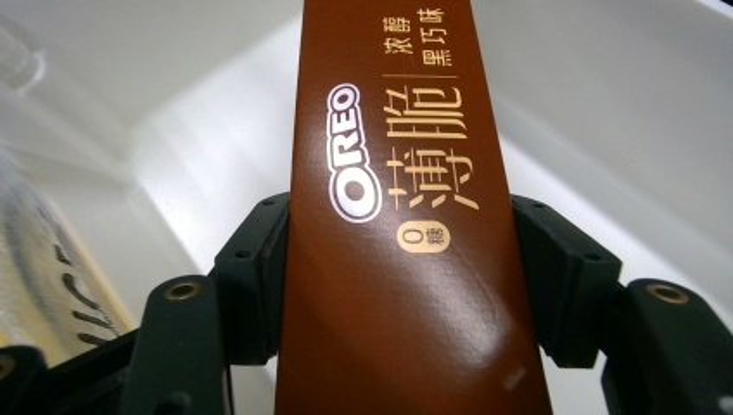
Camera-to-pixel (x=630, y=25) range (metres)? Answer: The photo places pixel (x=630, y=25) at a depth of 0.138 m.
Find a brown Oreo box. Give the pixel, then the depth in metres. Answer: (x=389, y=173), 0.094 m
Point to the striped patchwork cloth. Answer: No striped patchwork cloth in view, so I can't say.
